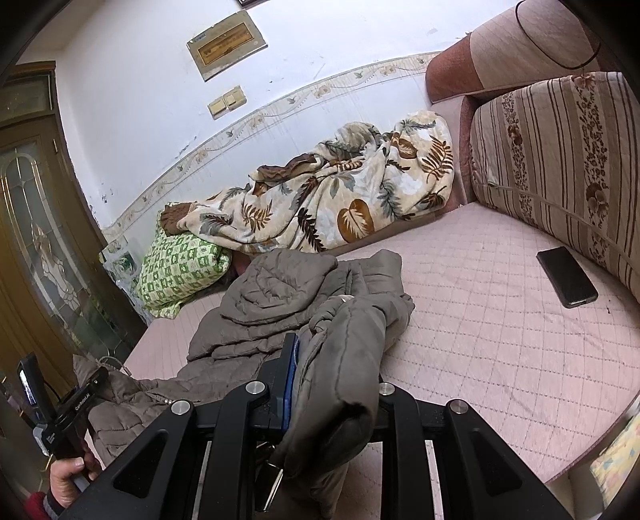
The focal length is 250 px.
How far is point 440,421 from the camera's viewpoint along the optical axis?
6.4 cm

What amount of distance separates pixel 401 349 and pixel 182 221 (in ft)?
2.76

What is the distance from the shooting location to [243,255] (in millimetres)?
833

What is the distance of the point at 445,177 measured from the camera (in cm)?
61.4

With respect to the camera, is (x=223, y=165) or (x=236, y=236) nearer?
(x=236, y=236)

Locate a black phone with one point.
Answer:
(566,276)

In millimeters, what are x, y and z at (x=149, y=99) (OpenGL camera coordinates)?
(-844, 893, -784)

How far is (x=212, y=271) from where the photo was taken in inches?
30.37

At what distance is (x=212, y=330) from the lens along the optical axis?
20.21 inches

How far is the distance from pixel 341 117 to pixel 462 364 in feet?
3.16

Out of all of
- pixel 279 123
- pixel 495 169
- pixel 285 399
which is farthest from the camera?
pixel 279 123

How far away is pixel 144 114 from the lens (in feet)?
2.70

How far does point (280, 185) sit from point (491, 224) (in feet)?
2.23

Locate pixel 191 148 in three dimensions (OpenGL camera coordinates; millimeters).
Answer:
(-578, 590, -929)

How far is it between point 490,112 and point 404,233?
1.514ft

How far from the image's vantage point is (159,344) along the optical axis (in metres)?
0.73

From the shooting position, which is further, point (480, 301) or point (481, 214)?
point (481, 214)

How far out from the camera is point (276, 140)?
91.2 centimetres
